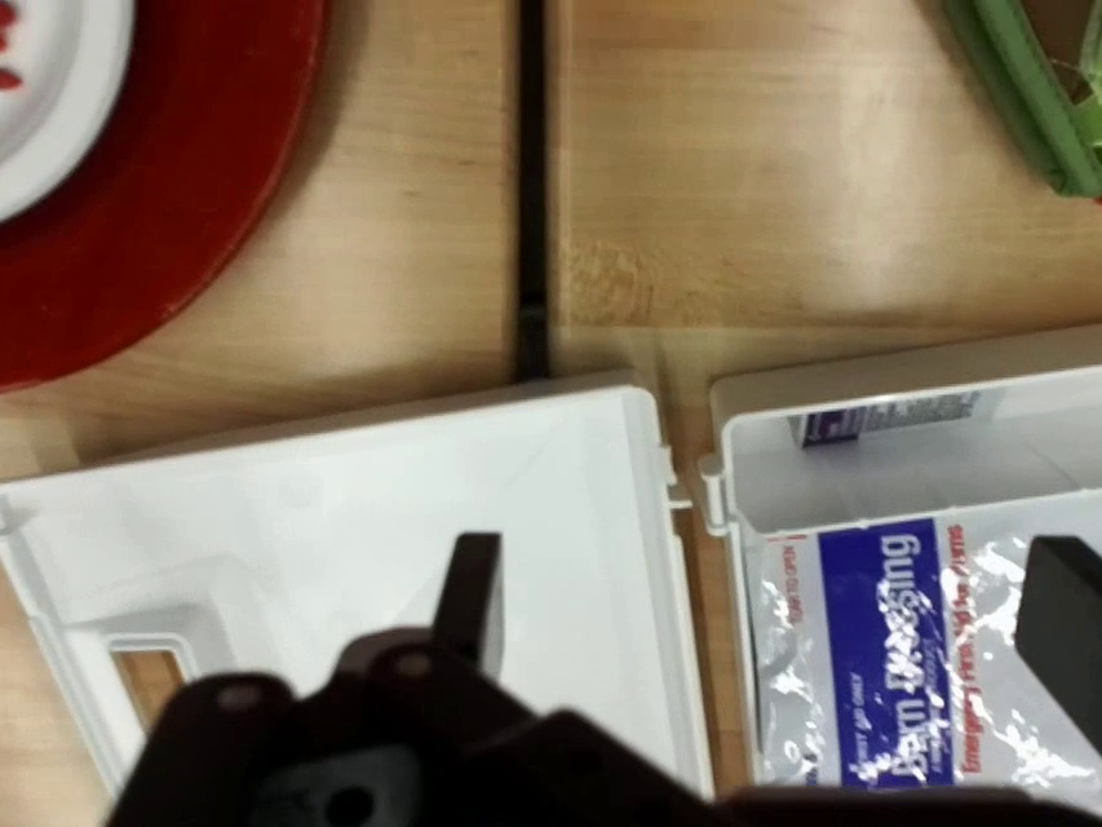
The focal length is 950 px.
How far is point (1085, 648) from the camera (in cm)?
13.9
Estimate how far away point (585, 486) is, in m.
0.315
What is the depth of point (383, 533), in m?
0.318
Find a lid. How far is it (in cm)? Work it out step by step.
Position in the image: (235, 553)
Edge pixels: (40, 645), (683, 581)
Size in the image = √((683 - 40)² + (645 - 581)²) = 646 px
Actual size ≈ 21.4 cm
Distance = focal length × actual size / size in the image = 950 × 21.4 / 646 = 31.5 cm
